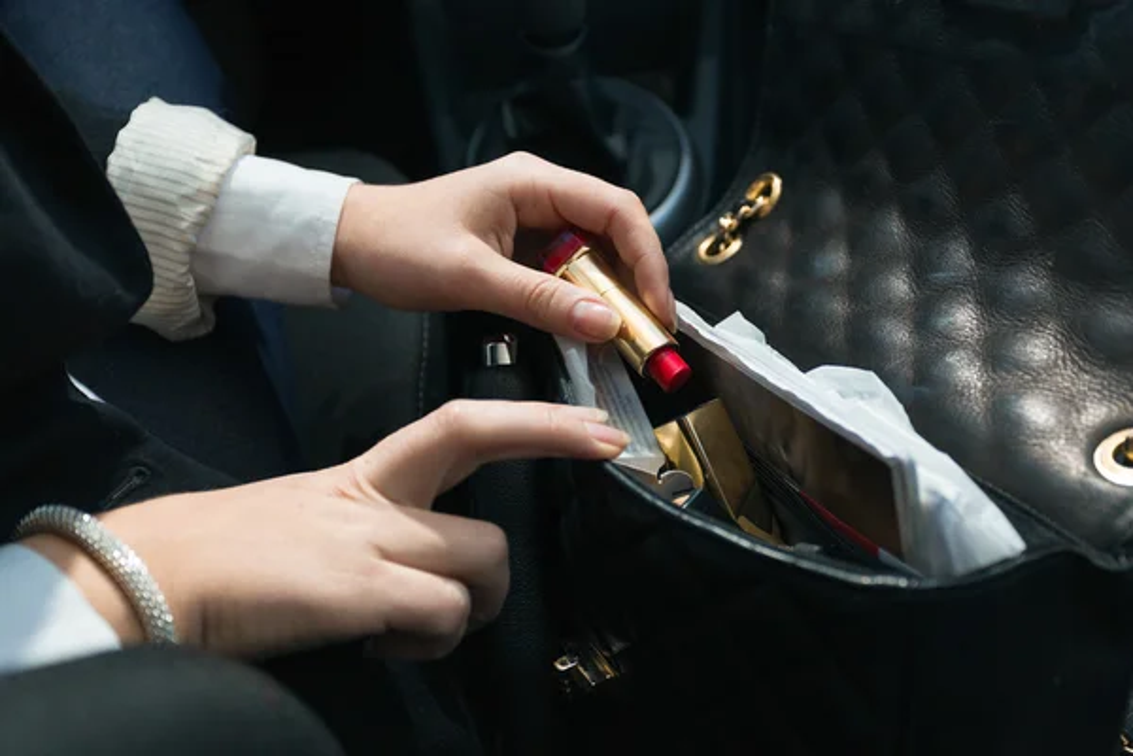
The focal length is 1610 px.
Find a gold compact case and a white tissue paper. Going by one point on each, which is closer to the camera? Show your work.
Gold compact case: pixel (718, 465), depth ≈ 57.4 cm
White tissue paper: pixel (882, 431), depth ≈ 51.7 cm
Depths: 51.7 < 57.4
Closer to the camera: white tissue paper
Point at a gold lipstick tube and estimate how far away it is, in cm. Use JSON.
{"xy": [627, 307], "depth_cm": 57.8}
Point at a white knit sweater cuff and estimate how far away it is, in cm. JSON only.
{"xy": [174, 201], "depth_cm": 64.8}
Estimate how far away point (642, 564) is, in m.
0.540
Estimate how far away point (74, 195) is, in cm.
56.3
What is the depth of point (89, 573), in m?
0.519
